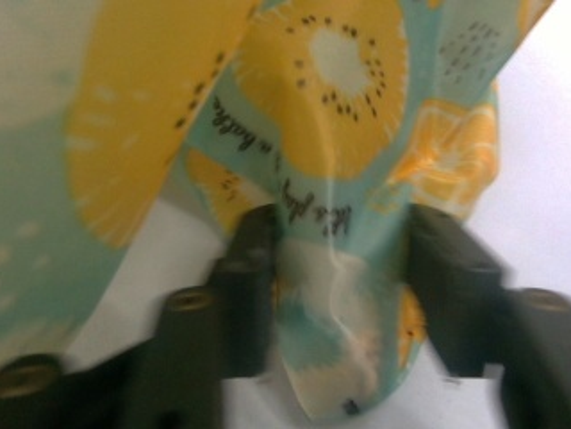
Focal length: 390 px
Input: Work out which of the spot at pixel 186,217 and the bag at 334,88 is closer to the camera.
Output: bag at 334,88
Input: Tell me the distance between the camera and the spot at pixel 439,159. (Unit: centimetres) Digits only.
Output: 9.4
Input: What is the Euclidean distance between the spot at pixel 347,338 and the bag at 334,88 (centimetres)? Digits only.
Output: 4.8
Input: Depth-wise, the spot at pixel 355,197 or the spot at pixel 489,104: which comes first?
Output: spot at pixel 355,197
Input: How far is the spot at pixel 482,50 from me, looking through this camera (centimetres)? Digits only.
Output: 8.8
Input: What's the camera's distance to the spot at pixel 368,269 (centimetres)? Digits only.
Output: 7.8
